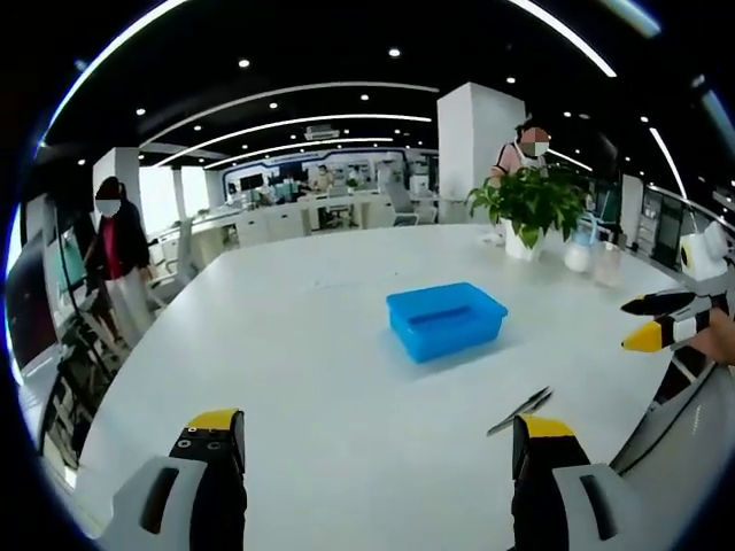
**Question:** Do you think the table near (276,356) or the container near (447,320) is closer to the camera?
(A) the table
(B) the container
**Answer:** A

**Question:** Roughly how much farther back than the spot at (414,372) is the spot at (565,327)?
(A) 11.6 centimetres
(B) 5.6 centimetres
(C) 8.1 centimetres
**Answer:** B

**Question:** What's the z-distance of the spot at (292,389) from the camera?
(A) 29.4 centimetres
(B) 60.9 centimetres
**Answer:** A

**Question:** How far is the spot at (377,198) away from the container near (447,320)?
(A) 361.9 centimetres
(B) 158.0 centimetres
(C) 547.7 centimetres
(D) 239.2 centimetres
**Answer:** D

**Question:** Does the spot at (245,116) lie farther from the camera than the spot at (206,160)?
(A) No
(B) Yes
**Answer:** A

**Question:** The spot at (417,296) and the spot at (377,198): which one is nearer to the camera?
(A) the spot at (377,198)
(B) the spot at (417,296)
**Answer:** B

**Question:** distance the spot at (414,372) and the spot at (565,327)
(A) 33.0 centimetres
(B) 7.4 centimetres
(C) 15.6 centimetres
(D) 3.5 centimetres
**Answer:** A

**Question:** Measure how far the table near (276,356) and the spot at (417,296) are from each other.
(A) 47.6 centimetres
(B) 25.8 centimetres
**Answer:** B

